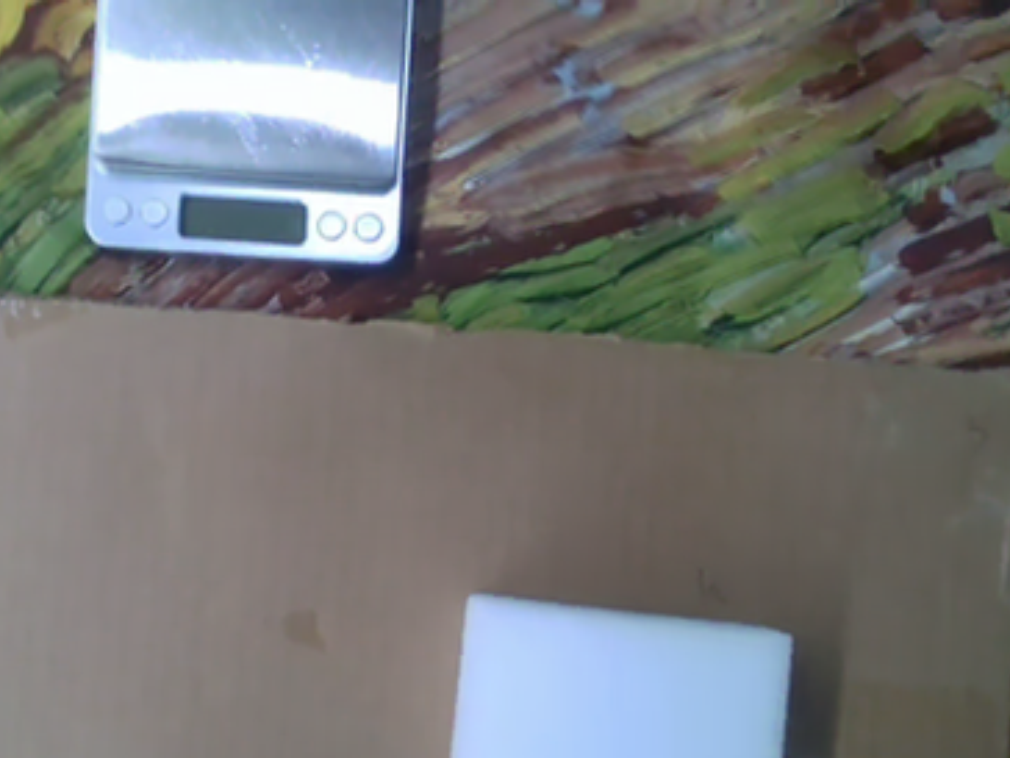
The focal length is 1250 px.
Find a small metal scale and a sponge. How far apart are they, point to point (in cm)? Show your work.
Small metal scale: at (251, 87), depth ~ 41.7 cm
Sponge: at (620, 706), depth ~ 38.7 cm
Gap in the image plane ~ 23.2 cm
Depth gap = 41.7 - 38.7 = 3.0 cm
Total distance = sqrt(gap in the image plane**2 + depth gap**2) = sqrt(23.2**2 + 3.0**2) = 23.4 cm
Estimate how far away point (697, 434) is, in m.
0.423
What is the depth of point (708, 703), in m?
0.387
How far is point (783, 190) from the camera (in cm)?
42.9
